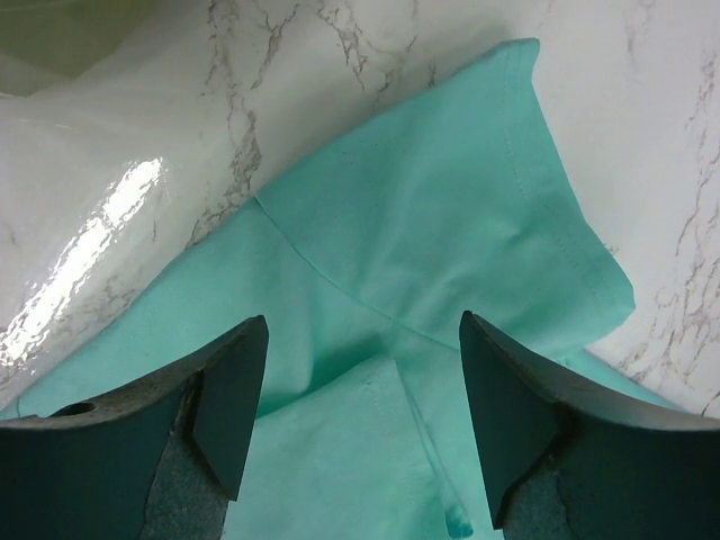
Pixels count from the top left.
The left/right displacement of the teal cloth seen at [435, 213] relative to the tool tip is 35 millimeters right.
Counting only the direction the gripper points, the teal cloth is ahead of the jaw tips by 76 millimeters.
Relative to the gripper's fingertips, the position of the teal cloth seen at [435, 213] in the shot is higher.
